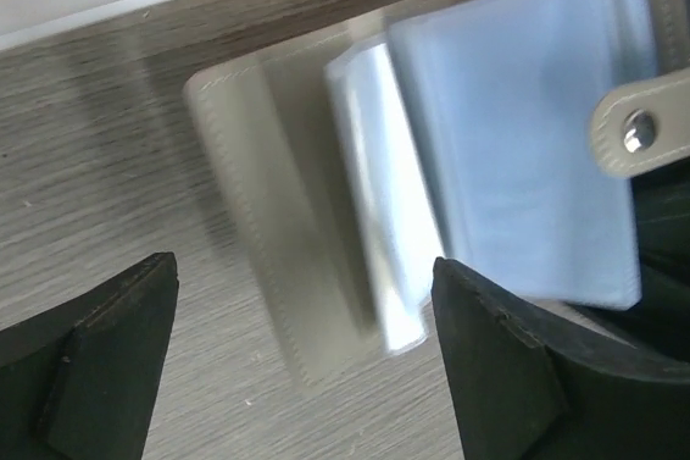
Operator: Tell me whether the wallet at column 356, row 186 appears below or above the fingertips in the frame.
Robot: Above.
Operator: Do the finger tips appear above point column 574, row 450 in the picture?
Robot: Yes.
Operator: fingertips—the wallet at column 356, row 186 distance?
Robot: About 2.7 centimetres.
